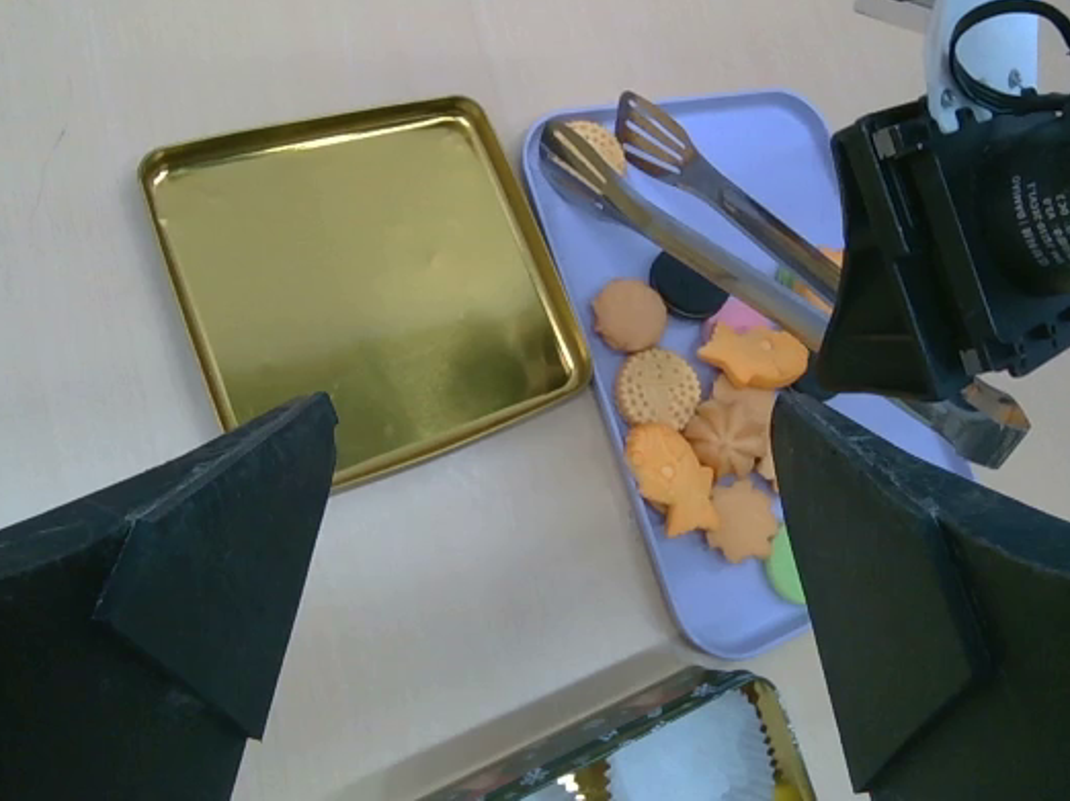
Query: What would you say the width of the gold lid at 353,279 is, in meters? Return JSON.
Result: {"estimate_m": 0.177}
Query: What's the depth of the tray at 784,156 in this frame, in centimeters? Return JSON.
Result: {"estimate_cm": 51.7}
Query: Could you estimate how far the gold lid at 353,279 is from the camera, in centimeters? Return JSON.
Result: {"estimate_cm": 39.0}
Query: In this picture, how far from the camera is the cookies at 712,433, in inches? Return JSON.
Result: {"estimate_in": 16.0}
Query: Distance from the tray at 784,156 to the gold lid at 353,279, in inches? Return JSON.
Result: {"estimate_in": 11.2}
